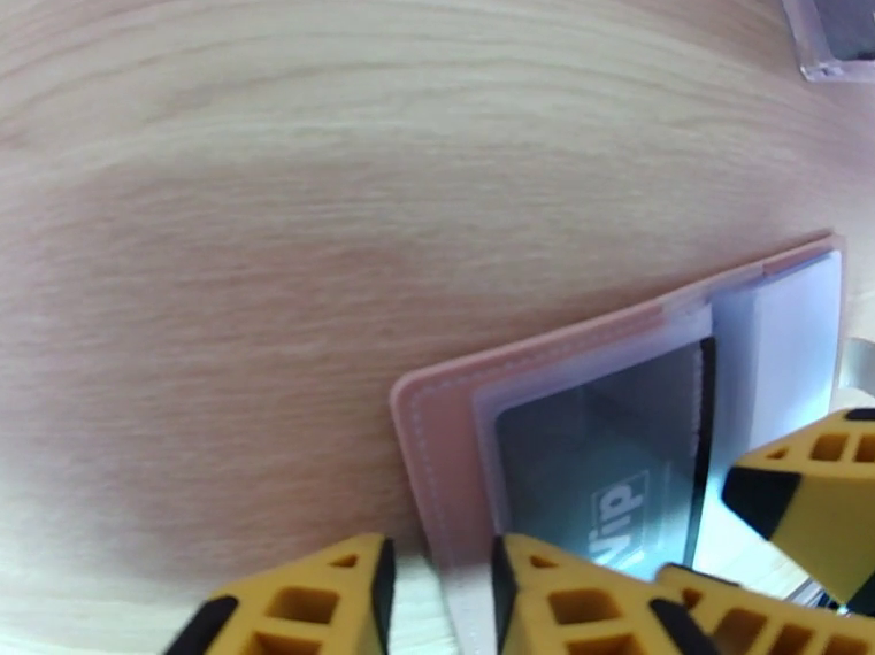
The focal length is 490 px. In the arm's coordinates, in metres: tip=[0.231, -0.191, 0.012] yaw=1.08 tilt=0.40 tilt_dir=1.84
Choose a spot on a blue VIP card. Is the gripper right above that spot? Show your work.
Blue VIP card: pixel (603, 460)
Going straight down, the gripper lands at: (441, 540)
Gap right in the image ≈ 0.037 m
Gap up in the image ≈ 0.014 m
Image right, in the arm's axes = (cos(yaw), sin(yaw)) = (cos(1.08), sin(1.08)) = (0.471, 0.882)
Image up, in the arm's axes = (-sin(yaw), cos(yaw)) = (-0.882, 0.471)
Move = gap right · image right + gap up · image up = 0.037 · (0.471, 0.882) + 0.014 · (-0.882, 0.471) = (0.005, 0.039) m
New position = tip + move = (0.231, -0.191) + (0.005, 0.039) = (0.236, -0.152) m
Length of the move = √(0.005² + 0.039²) = 0.039 m
Lined up (within 0.02 m)? 0.039 ≥ 0.02, so no
